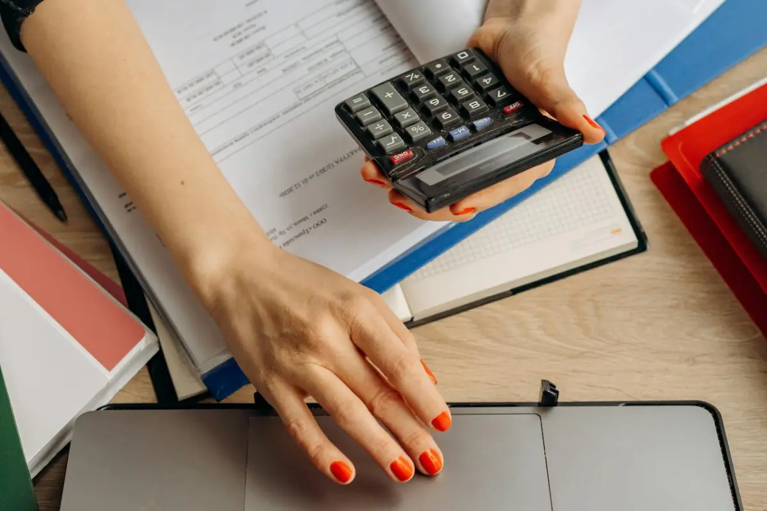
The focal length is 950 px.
Prompt: Calculate the distance from the calculator display screen located at column 488, row 156 to the black calculator located at column 452, row 129. [inches] Number only.
Response: 1.3

Prompt: In this picture, how far from the camera is the black calculator located at column 452, row 129? [inches] Number only.
Response: 19.3

Prompt: Depth estimate for the calculator display screen located at column 488, row 156, please. [inches] Number only.
Response: 18.4

Prompt: Give the depth of the notebook located at column 528, row 246 relative to the camera. [inches] Number only.
Response: 21.4

Prompt: How much distance separates the camera from the surface at column 112, row 346? [inches] Number only.
Response: 19.5

Prompt: Depth of the surface at column 50, row 315 from the viewer? [inches] Number only.
Response: 19.3

